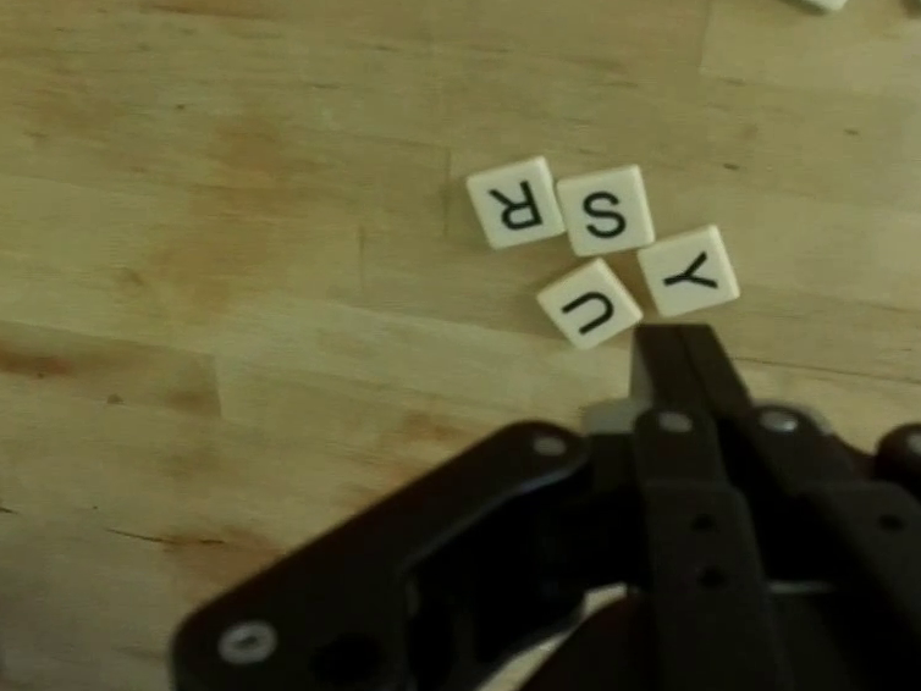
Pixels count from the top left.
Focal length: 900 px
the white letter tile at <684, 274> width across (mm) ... 19
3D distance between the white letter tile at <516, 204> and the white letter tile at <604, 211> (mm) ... 20
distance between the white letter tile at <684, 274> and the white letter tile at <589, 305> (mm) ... 23
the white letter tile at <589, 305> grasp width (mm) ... 19
